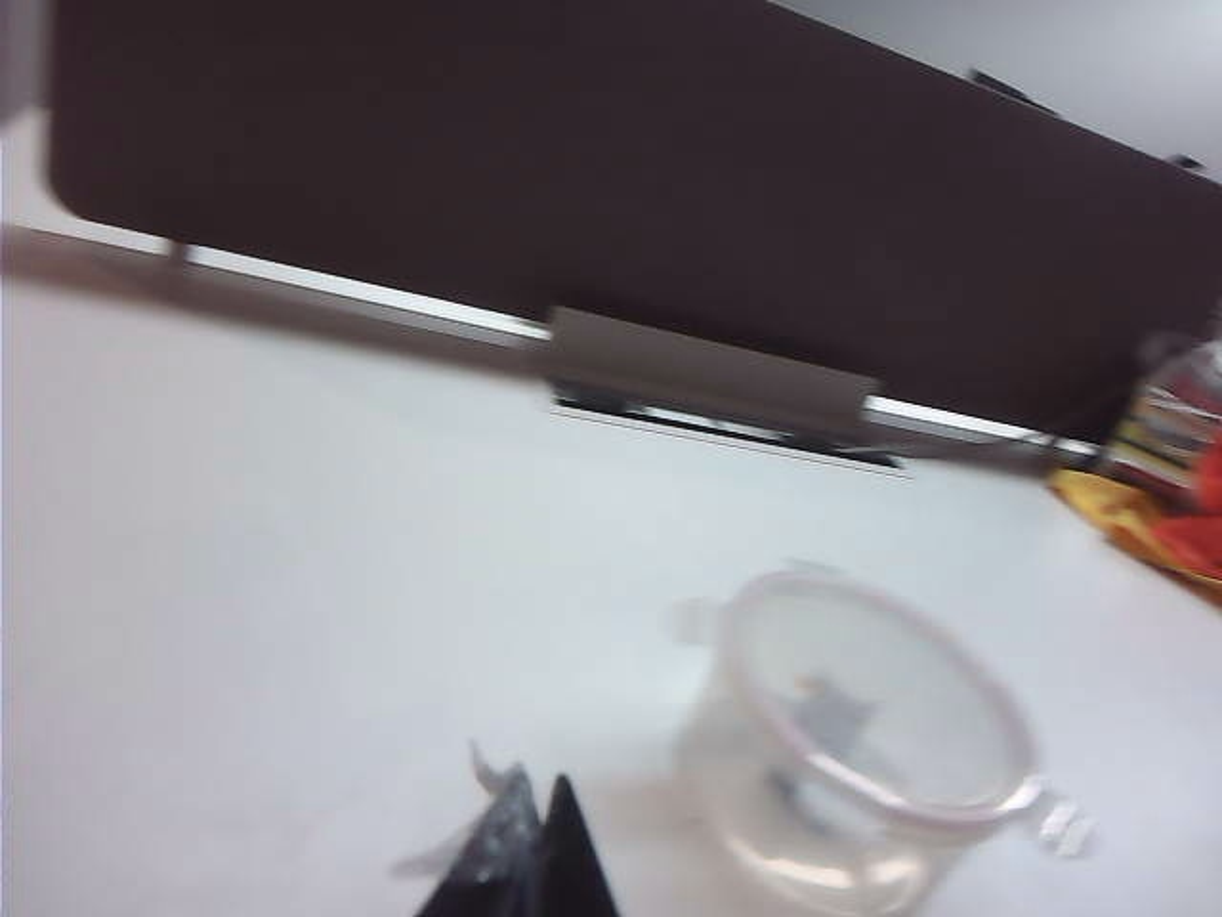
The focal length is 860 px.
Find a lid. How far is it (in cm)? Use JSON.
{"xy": [869, 698], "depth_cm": 41.5}
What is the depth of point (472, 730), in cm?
41.1
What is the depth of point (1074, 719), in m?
0.591
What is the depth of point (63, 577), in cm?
40.8
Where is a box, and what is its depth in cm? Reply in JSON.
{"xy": [764, 841], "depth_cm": 41.1}
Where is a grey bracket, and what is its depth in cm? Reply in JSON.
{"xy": [707, 379], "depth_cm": 85.0}
